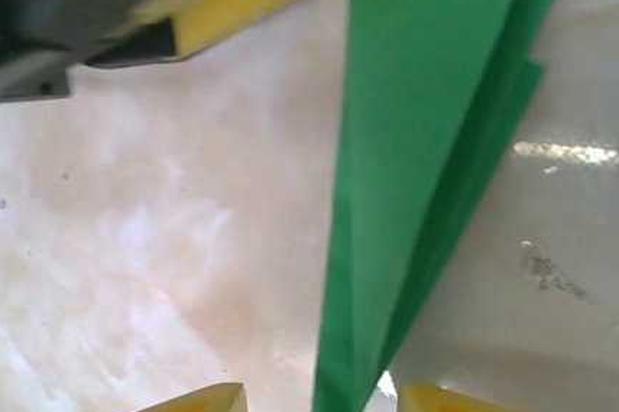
[INFO] L/R of the green sheet at [450, 5] w.r.t. gripper: right
[INFO] remaining stroke from the fingertips to the green sheet at [450, 5]: 4.3 centimetres
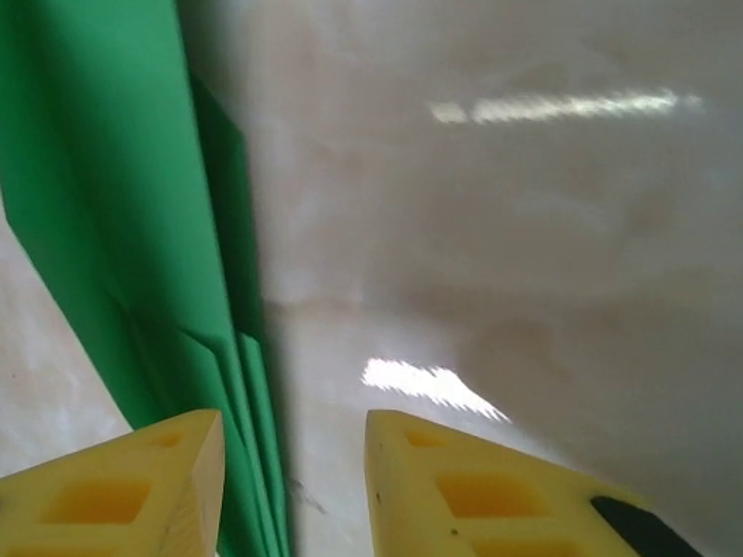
[INFO] L/R of the green sheet at [132, 217] w.r.t. gripper: left
[INFO] remaining stroke from the fingertips to the green sheet at [132, 217]: 5.5 centimetres
